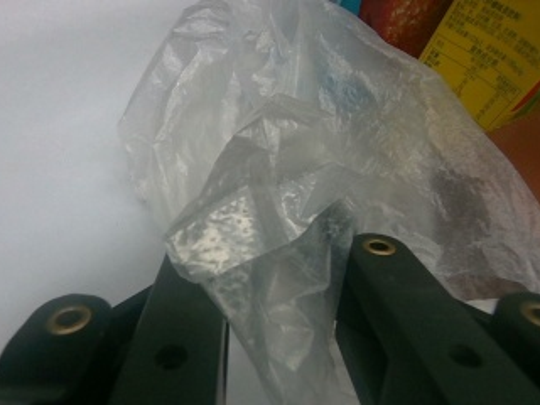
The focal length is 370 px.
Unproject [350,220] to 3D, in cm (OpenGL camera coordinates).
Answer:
(1.8, -0.4, -8.3)

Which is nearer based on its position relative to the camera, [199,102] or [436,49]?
[199,102]

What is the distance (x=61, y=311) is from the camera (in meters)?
0.059

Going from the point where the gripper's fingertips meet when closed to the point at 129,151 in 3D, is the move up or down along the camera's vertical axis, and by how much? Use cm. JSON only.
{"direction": "up", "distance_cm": 2.1}

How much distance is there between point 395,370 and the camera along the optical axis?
5.9cm

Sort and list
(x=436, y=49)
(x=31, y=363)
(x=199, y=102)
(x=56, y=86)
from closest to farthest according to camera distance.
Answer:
1. (x=31, y=363)
2. (x=199, y=102)
3. (x=436, y=49)
4. (x=56, y=86)

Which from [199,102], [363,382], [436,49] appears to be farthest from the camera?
[436,49]

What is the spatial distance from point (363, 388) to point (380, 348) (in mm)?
12

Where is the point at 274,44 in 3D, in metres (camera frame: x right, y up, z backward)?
(0.001, 0.055, -0.128)

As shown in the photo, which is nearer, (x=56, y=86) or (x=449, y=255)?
(x=449, y=255)

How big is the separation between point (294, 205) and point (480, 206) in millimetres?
45

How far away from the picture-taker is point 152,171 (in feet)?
0.405

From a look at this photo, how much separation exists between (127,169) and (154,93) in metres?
0.044

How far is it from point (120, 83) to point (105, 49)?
1.19 inches

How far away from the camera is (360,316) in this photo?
73 mm

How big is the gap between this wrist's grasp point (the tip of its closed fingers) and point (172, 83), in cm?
5.5

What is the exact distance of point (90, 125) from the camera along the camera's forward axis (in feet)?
0.540

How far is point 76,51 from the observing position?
0.192 m

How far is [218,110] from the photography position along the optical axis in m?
0.129

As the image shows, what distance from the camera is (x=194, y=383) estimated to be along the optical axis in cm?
4.8

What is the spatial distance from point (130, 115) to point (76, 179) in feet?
0.135

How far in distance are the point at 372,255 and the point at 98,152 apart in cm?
13.0

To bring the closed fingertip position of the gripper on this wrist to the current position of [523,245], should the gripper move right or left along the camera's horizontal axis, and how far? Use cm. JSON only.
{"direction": "right", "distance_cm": 5.6}

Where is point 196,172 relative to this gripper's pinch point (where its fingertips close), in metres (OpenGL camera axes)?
(-0.026, 0.012, -0.012)

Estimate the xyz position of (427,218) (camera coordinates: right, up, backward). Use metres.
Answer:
(0.039, -0.004, -0.093)

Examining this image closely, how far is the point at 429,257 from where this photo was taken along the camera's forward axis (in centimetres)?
9.3

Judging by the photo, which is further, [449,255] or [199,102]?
[199,102]
